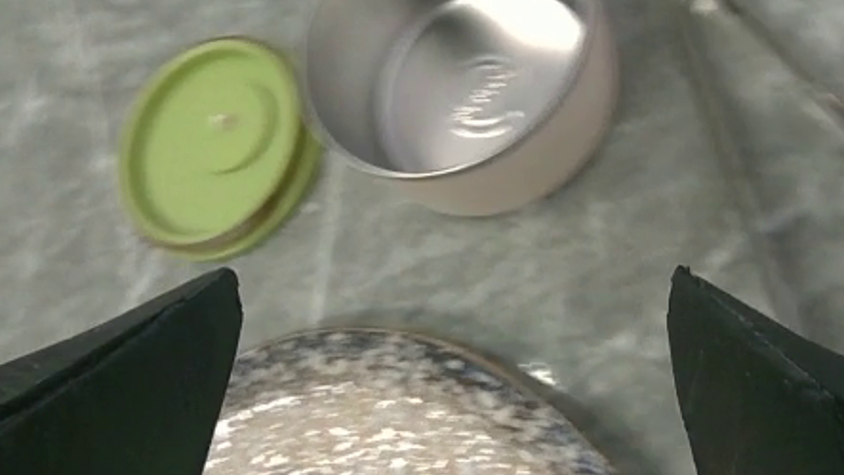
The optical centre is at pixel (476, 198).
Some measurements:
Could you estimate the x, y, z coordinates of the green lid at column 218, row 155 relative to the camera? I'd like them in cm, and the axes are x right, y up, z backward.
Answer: [-12.4, 2.1, -35.9]
